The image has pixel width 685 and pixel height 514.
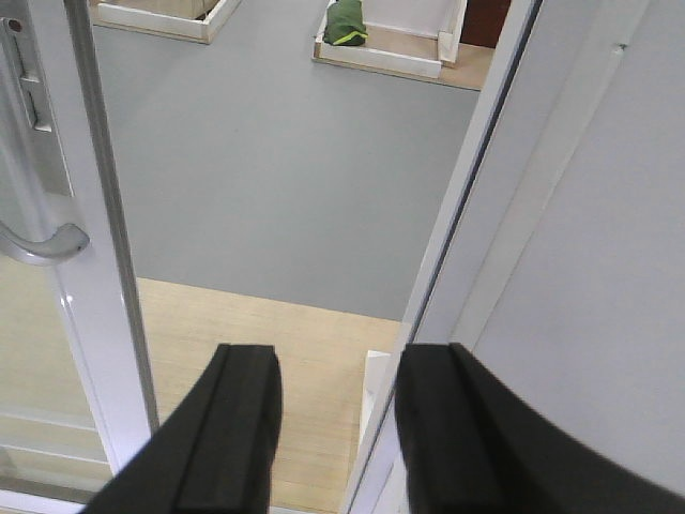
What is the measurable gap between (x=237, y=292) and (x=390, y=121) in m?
1.12

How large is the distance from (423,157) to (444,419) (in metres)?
2.00

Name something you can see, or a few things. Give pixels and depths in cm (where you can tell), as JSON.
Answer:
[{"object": "green bag", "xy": [345, 21]}, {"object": "stile", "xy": [97, 269], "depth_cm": 50.6}]

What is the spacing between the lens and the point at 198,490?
72mm

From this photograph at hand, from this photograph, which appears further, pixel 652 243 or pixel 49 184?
pixel 49 184

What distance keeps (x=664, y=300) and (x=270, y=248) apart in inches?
48.81

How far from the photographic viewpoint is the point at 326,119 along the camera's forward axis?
2.14 m

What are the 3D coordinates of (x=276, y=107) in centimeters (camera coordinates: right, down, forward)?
(-26.2, -53.6, 215.0)

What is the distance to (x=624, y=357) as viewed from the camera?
448 millimetres

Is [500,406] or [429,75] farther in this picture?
[429,75]

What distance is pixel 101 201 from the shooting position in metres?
0.45

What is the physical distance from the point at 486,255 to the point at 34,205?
0.39m

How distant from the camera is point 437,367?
10.0 cm

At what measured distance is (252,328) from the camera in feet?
4.37

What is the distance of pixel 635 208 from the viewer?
356 millimetres

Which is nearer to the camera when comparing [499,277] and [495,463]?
[495,463]

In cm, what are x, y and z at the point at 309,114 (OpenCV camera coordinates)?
(-12.8, -51.1, 215.2)

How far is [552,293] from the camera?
439mm
